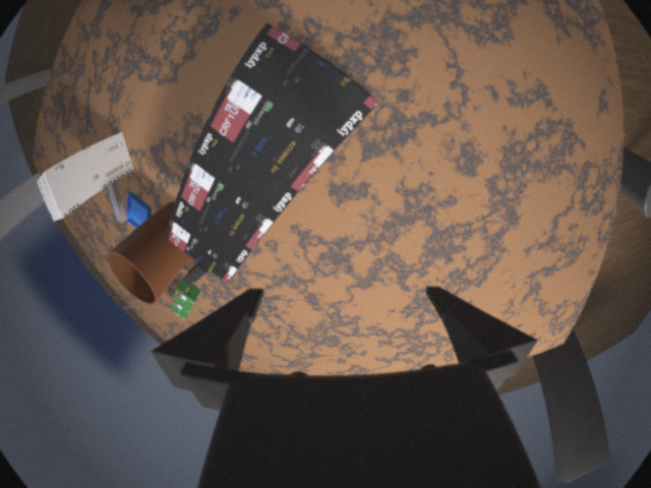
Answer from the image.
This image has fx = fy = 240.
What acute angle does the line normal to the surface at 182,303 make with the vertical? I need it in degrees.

0

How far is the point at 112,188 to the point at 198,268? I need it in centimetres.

22

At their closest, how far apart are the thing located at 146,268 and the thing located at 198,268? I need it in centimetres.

2

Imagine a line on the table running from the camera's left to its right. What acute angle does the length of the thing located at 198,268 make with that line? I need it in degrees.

38

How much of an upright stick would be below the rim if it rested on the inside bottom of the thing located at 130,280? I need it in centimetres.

12

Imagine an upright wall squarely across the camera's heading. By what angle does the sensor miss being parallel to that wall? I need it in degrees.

52

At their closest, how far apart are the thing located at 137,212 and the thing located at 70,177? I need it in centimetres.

3

